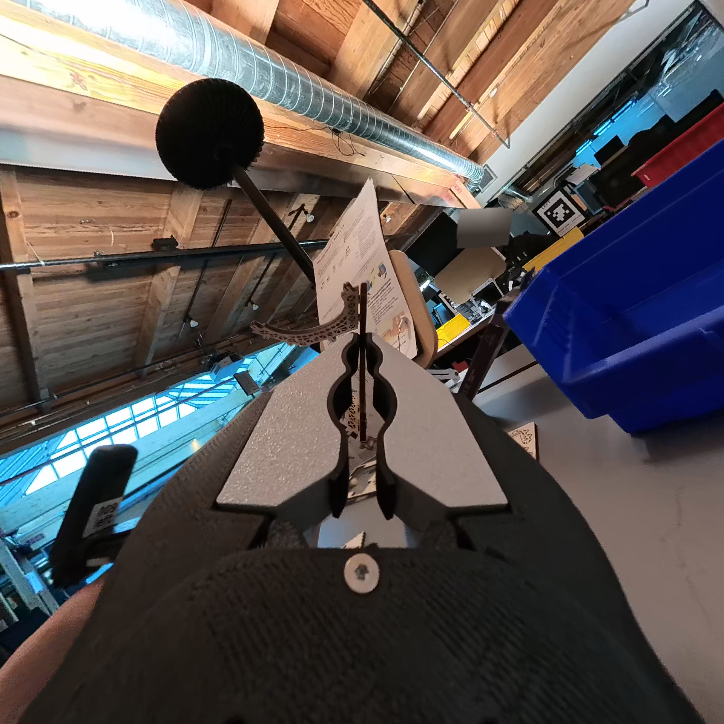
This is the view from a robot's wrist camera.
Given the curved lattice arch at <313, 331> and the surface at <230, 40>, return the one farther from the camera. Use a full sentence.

Seen from the camera, of the curved lattice arch at <313, 331> and the surface at <230, 40> the further one is the surface at <230, 40>.

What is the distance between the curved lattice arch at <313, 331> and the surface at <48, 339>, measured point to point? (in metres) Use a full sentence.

The estimated distance from the surface at <48, 339> to the curved lattice arch at <313, 331> is 4.98 metres.

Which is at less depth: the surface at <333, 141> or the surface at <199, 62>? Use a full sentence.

Comparing the surface at <333, 141> with the surface at <199, 62>, the nearer to the camera is the surface at <199, 62>.

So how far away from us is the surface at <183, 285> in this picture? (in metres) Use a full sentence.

The depth of the surface at <183, 285> is 4.24 metres.

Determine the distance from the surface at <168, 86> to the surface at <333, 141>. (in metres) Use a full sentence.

The vector from the surface at <168, 86> to the surface at <333, 141> has a length of 1.57 metres.

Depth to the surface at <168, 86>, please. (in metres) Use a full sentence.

The camera sees the surface at <168, 86> at a depth of 1.76 metres.

